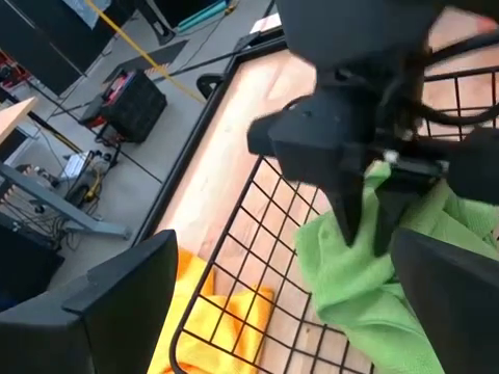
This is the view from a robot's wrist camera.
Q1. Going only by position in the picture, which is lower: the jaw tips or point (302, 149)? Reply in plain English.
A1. The jaw tips are lower in the picture.

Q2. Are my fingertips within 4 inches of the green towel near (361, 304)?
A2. no

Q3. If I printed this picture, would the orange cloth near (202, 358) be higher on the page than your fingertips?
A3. No.

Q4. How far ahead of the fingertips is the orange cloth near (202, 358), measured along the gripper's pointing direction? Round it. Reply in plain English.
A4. The forward distance from the fingertips along the approach axis to the orange cloth near (202, 358) is 7 inches.

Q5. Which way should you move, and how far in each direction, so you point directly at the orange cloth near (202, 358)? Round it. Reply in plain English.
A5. The alignment correction needed for the orange cloth near (202, 358) in the tool frame is 3 inches to the left and 9 inches down.

